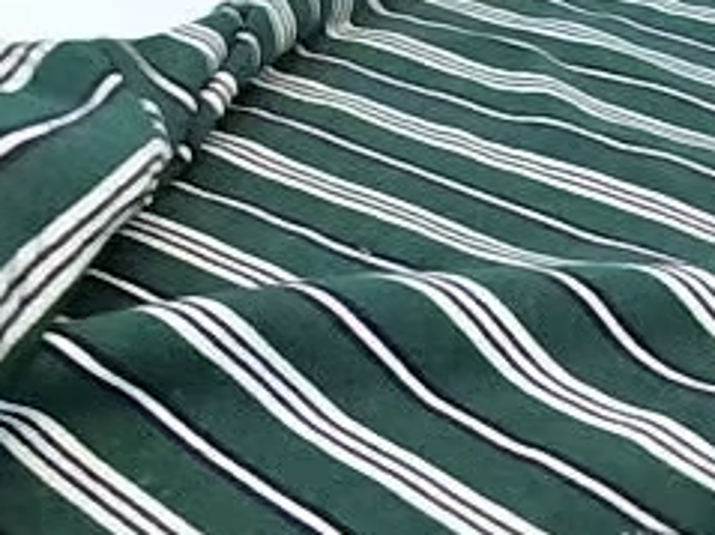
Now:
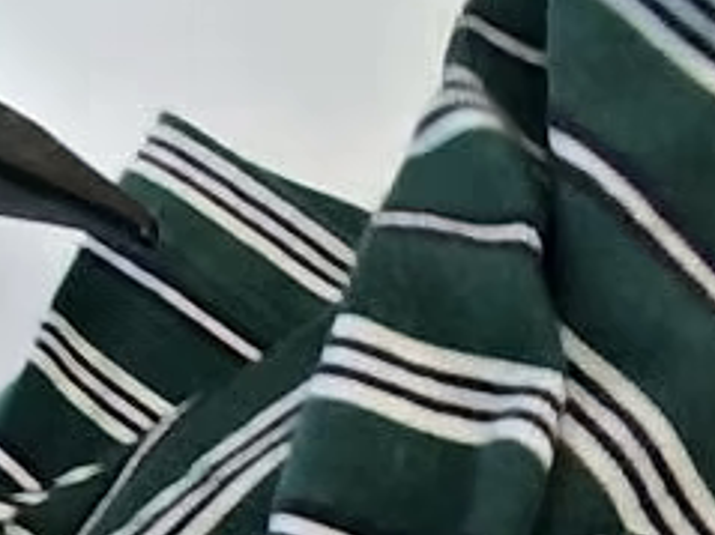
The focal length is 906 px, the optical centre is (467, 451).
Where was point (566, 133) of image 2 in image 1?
moved
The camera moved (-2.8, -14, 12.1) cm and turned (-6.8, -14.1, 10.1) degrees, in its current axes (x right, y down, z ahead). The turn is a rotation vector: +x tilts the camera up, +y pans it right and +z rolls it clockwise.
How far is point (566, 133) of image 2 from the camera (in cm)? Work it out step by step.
Match in image 1: it moved, so can't triangulate
Depth by eye ≈ 12.3 cm
